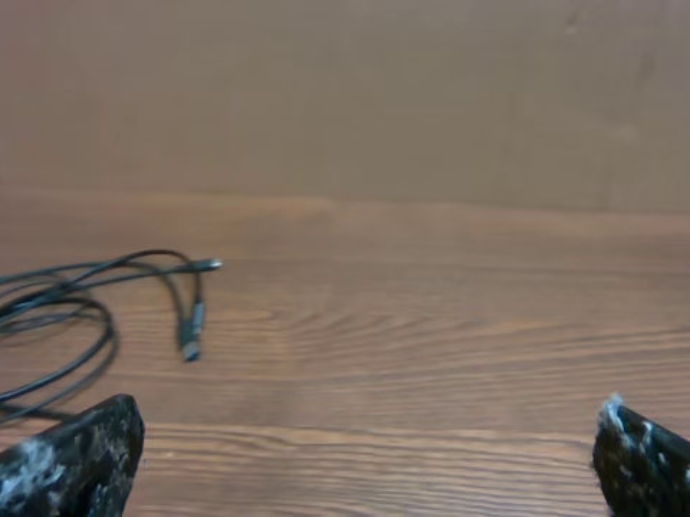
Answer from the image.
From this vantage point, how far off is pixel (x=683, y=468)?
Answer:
6.7 centimeters from the camera.
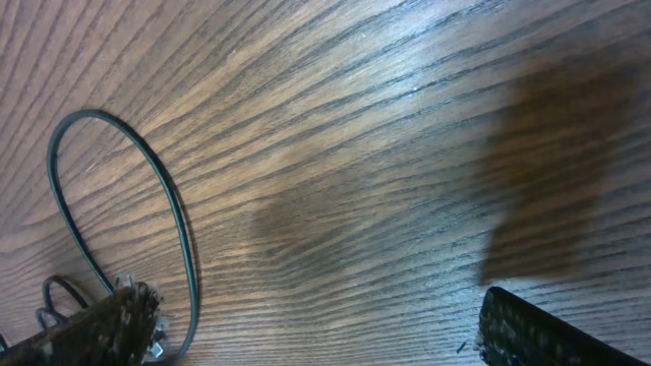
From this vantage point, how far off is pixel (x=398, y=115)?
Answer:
10.0 centimeters from the camera.
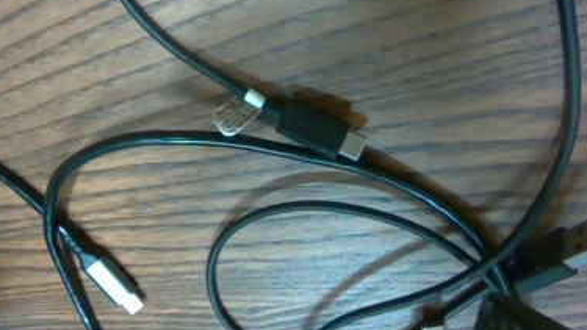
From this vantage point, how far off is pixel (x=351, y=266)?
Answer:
19.0 centimeters from the camera.
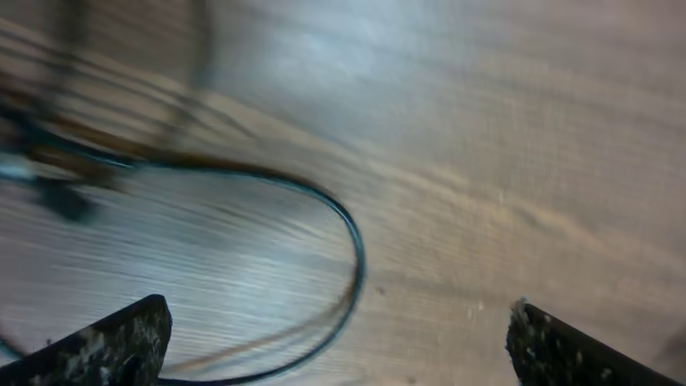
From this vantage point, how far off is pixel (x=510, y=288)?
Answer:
25.8 centimeters from the camera.
